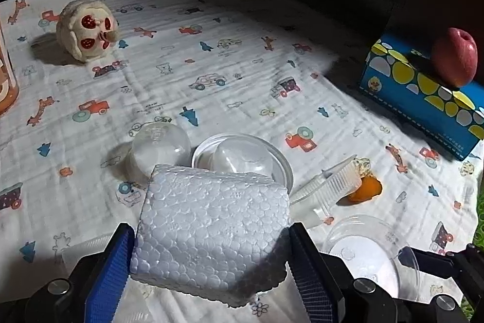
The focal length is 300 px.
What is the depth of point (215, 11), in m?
0.557
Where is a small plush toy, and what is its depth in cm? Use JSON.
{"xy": [86, 31], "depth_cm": 34.4}
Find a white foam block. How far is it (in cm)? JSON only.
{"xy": [210, 233], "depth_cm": 10.8}
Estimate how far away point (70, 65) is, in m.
0.378
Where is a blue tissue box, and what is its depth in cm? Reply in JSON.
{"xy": [456, 117], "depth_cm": 31.5}
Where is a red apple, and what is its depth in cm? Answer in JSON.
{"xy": [453, 53], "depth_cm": 29.0}
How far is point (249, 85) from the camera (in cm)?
39.3
